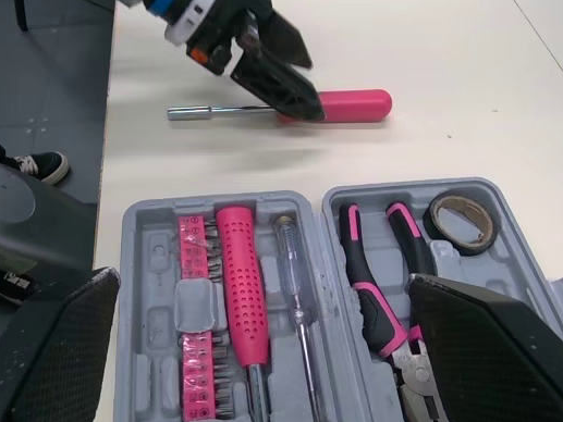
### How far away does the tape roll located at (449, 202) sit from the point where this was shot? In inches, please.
11.1 in

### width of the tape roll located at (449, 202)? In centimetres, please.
4.4 cm

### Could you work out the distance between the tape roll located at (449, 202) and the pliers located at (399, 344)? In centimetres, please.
11.3 cm

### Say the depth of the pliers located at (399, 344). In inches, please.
9.0 in

